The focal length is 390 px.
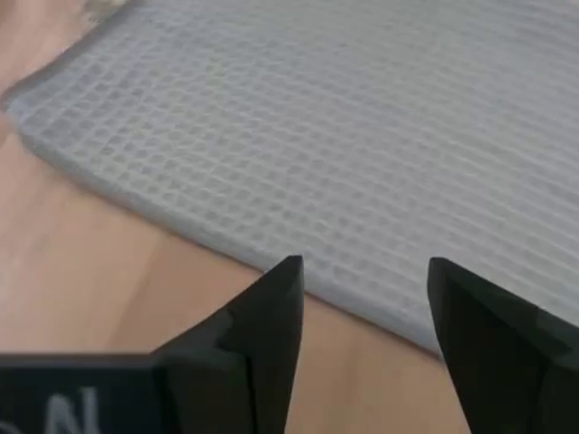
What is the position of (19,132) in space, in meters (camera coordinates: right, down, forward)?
(-0.126, -0.040, 0.193)

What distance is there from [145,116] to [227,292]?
0.10 m

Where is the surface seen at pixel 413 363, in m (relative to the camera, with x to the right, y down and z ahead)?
(0.046, 0.054, 0.142)

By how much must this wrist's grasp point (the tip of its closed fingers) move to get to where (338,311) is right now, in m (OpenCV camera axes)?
(-0.001, 0.018, 0.043)

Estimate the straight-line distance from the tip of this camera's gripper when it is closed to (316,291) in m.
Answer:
0.05

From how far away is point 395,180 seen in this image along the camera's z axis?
0.17 meters

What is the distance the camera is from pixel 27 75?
20.6 centimetres

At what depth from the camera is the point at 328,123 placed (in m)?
0.18

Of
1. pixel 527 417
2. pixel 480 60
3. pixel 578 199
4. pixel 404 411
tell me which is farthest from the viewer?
pixel 480 60

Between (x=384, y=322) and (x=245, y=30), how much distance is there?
0.532 ft

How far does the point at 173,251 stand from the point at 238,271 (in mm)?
29

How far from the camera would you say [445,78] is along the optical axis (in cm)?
18.8

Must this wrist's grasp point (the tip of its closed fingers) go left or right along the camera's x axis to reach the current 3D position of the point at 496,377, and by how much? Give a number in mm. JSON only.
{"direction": "right", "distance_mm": 18}

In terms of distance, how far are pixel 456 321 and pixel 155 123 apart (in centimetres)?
16.0

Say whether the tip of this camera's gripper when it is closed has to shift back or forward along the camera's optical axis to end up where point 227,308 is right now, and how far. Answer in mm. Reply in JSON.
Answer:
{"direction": "back", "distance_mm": 29}

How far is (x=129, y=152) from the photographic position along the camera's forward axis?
18.5 centimetres

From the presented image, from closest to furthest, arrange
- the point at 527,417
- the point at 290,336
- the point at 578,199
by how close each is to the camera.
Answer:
the point at 527,417 < the point at 290,336 < the point at 578,199

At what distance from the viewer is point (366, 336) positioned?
0.15 metres

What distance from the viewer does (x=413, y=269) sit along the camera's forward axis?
0.15m

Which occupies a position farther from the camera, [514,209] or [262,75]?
[262,75]

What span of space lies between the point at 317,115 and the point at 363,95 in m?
0.03

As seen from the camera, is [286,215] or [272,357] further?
[286,215]

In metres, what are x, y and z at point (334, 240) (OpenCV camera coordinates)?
(0.019, 0.010, 0.162)

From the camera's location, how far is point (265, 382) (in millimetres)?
75

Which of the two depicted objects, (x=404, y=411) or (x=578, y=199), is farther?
(x=578, y=199)

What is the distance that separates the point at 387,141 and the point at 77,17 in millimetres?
179

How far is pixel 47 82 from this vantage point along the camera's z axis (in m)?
0.20
